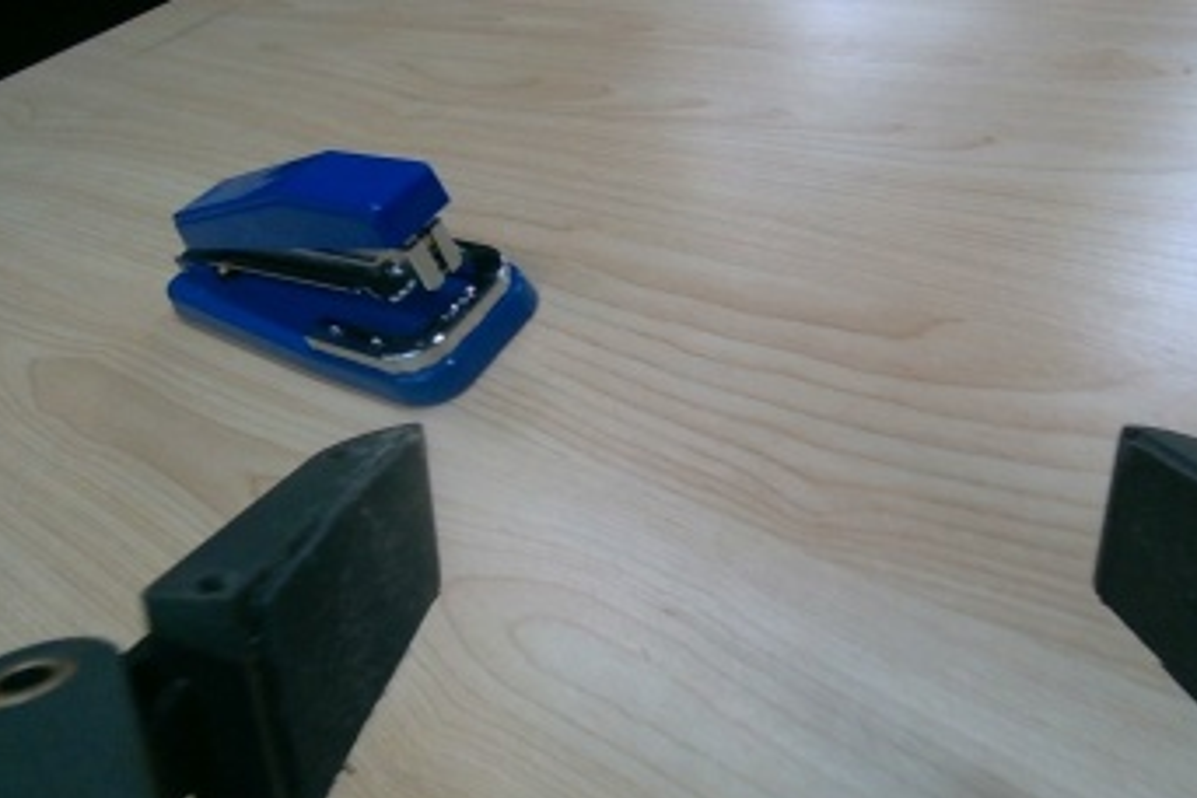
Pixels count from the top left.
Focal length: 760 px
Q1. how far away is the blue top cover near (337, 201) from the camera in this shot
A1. 202 millimeters.

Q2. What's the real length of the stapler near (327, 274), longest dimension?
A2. 112 millimeters.

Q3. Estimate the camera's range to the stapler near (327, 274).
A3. 229 millimeters.

